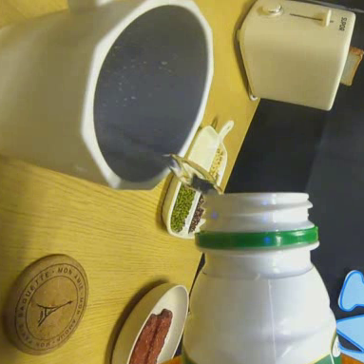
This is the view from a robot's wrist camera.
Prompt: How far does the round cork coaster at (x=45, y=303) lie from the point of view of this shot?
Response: 20.2 centimetres or so.

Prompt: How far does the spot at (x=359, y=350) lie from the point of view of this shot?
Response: 52.6 centimetres or so.

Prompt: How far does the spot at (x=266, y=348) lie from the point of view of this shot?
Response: 7.3 centimetres or so.

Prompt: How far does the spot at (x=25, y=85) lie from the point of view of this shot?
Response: 8.8 centimetres or so.

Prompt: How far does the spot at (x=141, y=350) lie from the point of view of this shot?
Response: 30.9 centimetres or so.

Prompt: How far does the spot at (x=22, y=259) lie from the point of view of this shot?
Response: 18.9 centimetres or so.

